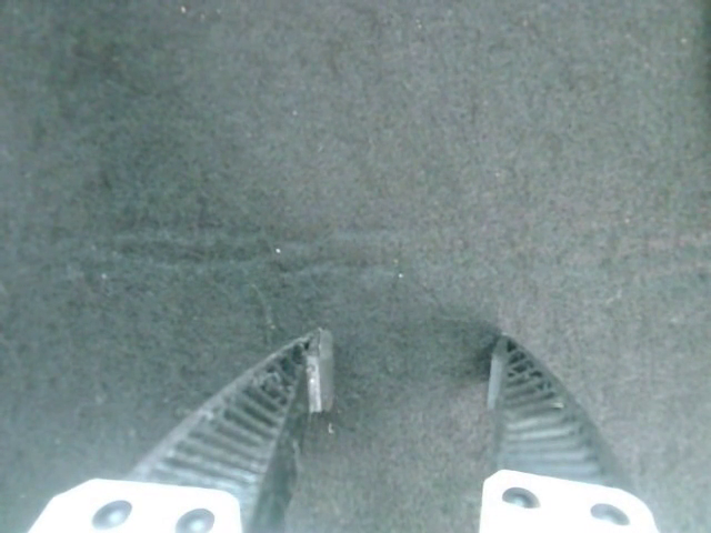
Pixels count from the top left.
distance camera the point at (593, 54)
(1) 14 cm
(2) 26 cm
(1) 14 cm
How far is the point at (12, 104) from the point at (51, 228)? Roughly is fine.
4 cm
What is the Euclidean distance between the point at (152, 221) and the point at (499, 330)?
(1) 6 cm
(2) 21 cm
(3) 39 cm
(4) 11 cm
(4) 11 cm
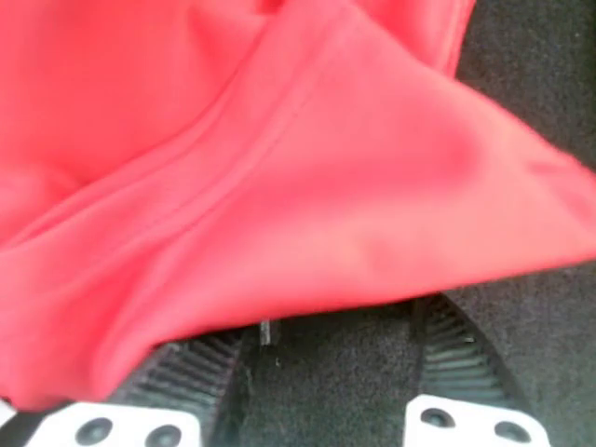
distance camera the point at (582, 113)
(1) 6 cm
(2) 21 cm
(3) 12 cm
(3) 12 cm
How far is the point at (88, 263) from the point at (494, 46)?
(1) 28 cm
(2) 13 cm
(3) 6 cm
(2) 13 cm
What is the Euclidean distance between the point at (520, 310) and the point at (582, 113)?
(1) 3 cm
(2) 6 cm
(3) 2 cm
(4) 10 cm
(2) 6 cm
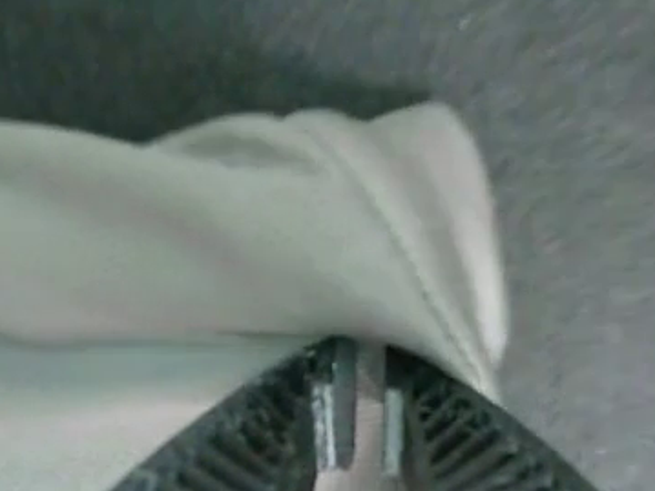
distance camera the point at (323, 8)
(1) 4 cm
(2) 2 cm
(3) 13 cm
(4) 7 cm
(3) 13 cm
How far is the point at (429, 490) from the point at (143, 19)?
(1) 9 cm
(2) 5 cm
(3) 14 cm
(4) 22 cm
(1) 9 cm
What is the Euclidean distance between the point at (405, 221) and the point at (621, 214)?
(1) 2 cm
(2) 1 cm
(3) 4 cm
(3) 4 cm
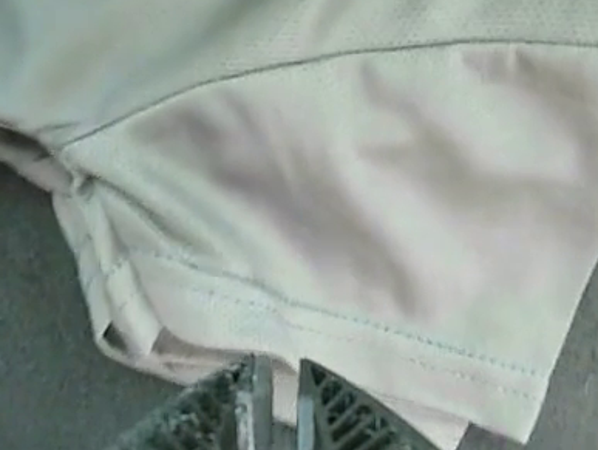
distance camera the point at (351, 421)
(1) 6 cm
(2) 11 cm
(2) 11 cm
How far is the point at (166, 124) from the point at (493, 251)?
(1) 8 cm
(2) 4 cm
(1) 8 cm
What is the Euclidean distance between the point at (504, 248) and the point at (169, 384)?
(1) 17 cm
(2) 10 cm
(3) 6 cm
(2) 10 cm
